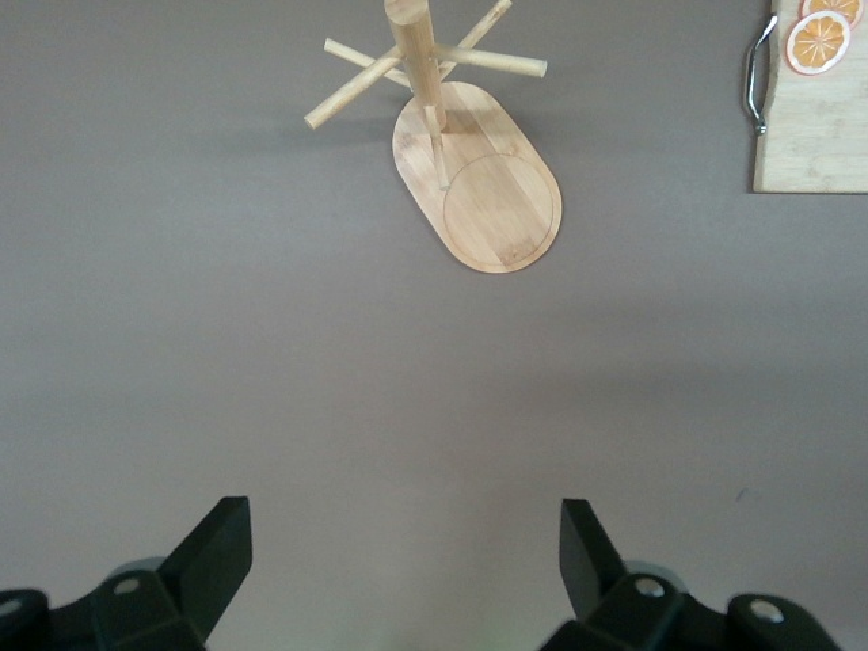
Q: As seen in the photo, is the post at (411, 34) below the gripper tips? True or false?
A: False.
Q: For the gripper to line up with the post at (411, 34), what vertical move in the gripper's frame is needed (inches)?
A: 8.7 inches up.
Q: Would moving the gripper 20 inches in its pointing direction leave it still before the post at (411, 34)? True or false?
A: False.
